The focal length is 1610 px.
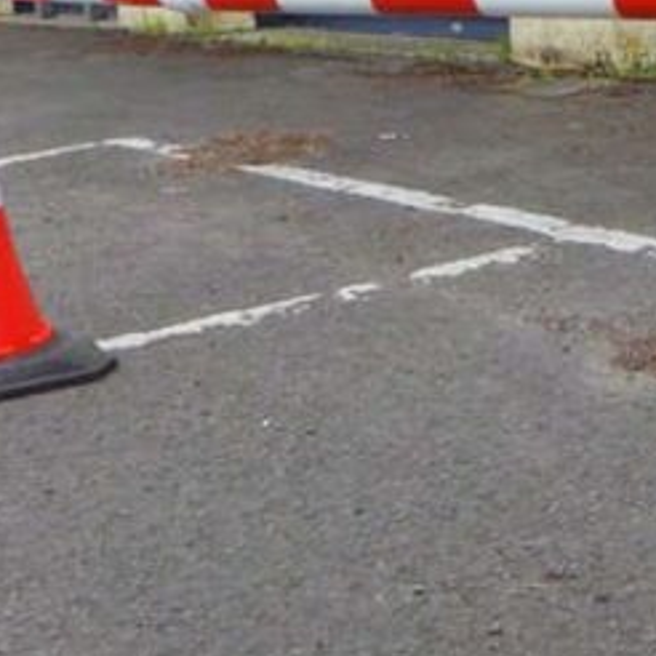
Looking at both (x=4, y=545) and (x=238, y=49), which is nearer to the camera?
(x=4, y=545)

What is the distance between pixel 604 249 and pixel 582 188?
108cm

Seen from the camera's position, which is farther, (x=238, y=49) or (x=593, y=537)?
(x=238, y=49)

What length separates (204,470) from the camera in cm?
368

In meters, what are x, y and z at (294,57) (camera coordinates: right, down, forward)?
(-0.23, -1.90, 11.69)

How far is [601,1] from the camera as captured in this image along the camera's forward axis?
91.6 inches

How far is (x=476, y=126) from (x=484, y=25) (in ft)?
12.0

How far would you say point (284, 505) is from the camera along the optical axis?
11.3 ft

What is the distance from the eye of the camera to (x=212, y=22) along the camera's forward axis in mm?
13703

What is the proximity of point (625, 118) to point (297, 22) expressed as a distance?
19.4 feet

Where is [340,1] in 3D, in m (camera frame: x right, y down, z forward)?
(0.02, -0.61, 3.10)

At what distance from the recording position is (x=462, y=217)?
6.10m

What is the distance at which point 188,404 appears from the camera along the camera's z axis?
4.16m

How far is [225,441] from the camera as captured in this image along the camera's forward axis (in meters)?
3.88

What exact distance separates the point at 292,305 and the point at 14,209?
229 centimetres

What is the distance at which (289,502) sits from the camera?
11.4 ft

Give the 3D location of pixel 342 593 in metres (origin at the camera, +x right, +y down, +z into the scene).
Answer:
(0.03, 0.50, 3.00)

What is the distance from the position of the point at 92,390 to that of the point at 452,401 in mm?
979

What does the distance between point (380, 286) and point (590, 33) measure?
4.75 metres

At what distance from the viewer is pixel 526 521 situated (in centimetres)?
328
